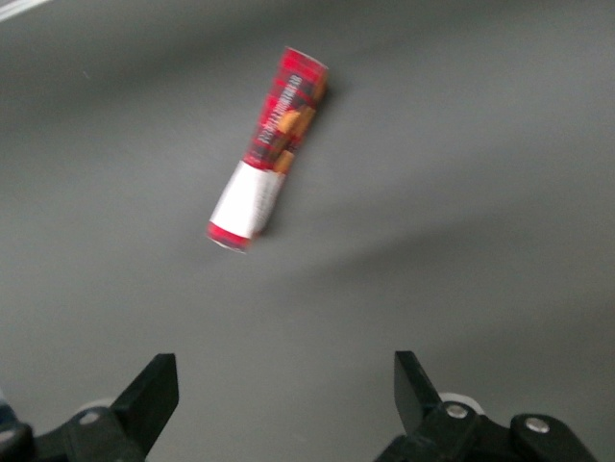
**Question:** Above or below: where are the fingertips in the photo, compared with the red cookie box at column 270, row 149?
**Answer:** below

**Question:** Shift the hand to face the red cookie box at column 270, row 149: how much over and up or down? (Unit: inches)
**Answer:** left: 1.1, up: 4.0

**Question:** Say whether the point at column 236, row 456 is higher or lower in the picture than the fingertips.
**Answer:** lower

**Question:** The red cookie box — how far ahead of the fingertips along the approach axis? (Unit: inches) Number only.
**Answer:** 9.2

